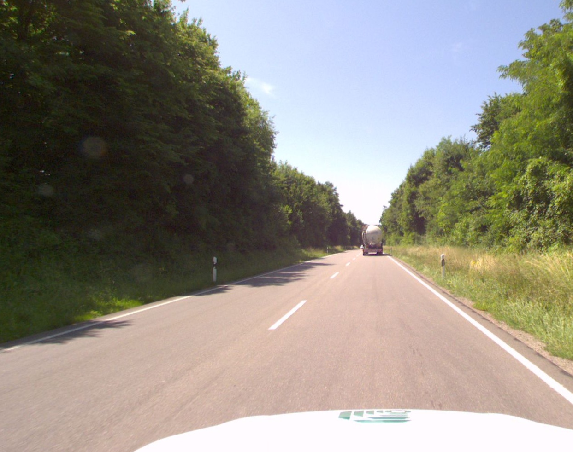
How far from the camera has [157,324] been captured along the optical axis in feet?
30.9

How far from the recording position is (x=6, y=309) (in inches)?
457

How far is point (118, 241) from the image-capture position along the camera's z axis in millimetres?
21986

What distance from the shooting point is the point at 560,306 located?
7683mm

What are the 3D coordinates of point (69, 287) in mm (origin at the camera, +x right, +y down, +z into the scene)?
(-6402, 1884, 15129)

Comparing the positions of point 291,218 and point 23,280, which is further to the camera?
point 291,218

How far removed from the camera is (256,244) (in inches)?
1645

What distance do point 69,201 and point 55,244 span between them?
2723 mm

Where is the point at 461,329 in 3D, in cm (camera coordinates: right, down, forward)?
(305, 177, 725)

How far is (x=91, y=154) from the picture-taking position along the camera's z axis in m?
20.2

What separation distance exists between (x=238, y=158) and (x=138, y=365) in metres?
24.3

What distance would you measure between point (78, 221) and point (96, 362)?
46.8ft

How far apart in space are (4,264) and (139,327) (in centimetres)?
756

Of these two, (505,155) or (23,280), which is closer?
(23,280)

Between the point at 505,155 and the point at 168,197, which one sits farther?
the point at 168,197

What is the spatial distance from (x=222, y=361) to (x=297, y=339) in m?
1.50

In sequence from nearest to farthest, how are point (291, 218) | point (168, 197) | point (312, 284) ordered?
point (312, 284), point (168, 197), point (291, 218)

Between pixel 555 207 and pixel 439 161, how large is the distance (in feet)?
97.5

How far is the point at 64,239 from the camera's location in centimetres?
1903

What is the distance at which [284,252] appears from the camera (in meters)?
52.8

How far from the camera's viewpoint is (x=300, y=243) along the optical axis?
68.9m

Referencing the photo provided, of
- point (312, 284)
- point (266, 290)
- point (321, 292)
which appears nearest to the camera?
point (321, 292)

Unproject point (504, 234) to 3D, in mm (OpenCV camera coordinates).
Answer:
(11524, 458, 21843)
